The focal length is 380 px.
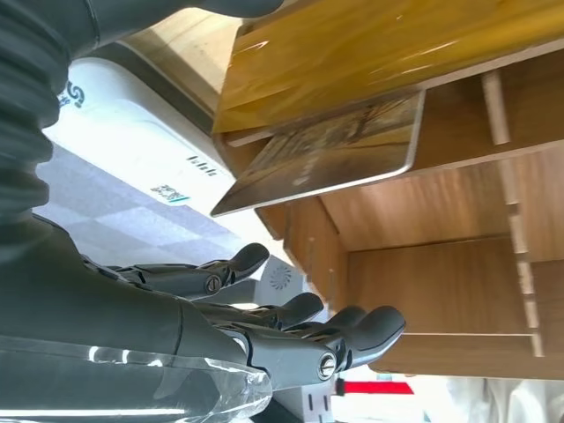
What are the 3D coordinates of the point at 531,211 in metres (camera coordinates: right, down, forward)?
(0.130, 0.000, 0.188)

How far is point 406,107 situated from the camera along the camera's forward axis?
0.354 feet

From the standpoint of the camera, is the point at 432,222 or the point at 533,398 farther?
the point at 533,398

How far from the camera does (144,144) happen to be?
0.783 feet

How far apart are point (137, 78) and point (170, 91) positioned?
0.02 metres

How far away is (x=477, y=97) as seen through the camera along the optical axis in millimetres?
136

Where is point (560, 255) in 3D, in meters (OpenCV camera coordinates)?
(0.156, 0.024, 0.202)

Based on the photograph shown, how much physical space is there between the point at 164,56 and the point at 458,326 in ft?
0.71

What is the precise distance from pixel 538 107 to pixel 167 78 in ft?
0.60

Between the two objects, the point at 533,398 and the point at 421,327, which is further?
the point at 533,398

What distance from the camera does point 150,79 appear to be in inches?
8.25

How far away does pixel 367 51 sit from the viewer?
13.1cm

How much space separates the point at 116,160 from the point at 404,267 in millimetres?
198

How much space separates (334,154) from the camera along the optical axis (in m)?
0.10

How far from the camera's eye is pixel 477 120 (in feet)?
0.43

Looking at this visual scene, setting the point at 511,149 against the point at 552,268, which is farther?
the point at 552,268

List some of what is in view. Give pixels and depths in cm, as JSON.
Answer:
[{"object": "room key card", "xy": [328, 150], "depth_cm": 10.6}]

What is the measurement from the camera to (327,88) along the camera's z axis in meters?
0.14
